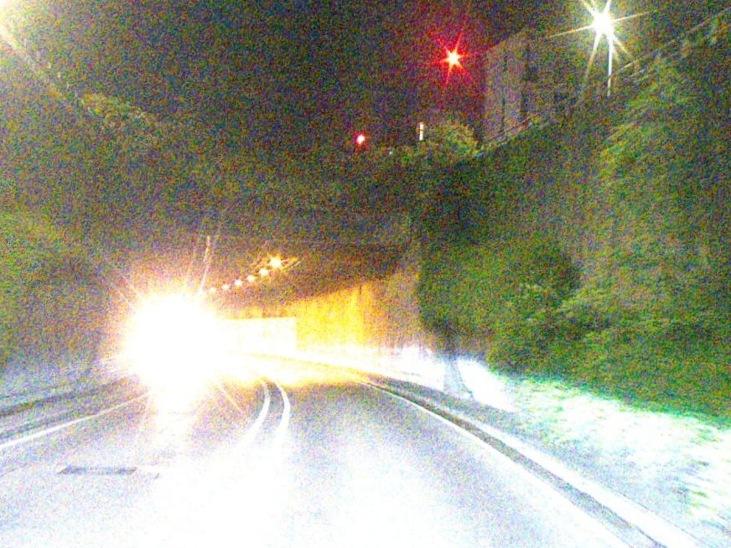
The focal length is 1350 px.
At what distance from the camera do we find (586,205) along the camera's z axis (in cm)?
2531

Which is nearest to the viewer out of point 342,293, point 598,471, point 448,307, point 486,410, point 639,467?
point 639,467

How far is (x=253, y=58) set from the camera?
169 ft

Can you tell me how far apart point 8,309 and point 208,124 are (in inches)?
1152

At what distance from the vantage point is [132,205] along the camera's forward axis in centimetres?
4130

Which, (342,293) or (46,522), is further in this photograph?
(342,293)

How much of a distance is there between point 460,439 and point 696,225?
5516mm

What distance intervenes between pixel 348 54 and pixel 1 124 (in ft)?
91.2

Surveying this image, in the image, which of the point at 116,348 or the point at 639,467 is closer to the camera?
the point at 639,467

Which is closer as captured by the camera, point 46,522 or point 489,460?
point 46,522

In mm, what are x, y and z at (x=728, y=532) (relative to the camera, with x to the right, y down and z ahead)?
(2766, 1878, 10129)

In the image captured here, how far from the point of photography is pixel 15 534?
1007 centimetres

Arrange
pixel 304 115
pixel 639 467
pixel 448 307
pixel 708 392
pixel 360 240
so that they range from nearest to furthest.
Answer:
pixel 708 392, pixel 639 467, pixel 448 307, pixel 360 240, pixel 304 115

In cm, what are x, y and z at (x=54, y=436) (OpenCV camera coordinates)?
(-444, 222, 1951)

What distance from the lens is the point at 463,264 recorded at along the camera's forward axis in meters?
34.3

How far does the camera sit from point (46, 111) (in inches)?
1267

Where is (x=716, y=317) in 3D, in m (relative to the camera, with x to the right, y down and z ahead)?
(3.68, 0.43, 14.04)

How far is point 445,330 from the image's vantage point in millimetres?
37795

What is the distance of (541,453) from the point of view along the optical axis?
17.5m

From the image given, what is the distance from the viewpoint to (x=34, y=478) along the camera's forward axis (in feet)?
45.8

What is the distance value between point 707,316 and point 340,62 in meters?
39.9

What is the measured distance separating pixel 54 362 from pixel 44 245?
4.41m

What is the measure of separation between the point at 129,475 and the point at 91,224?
871 inches
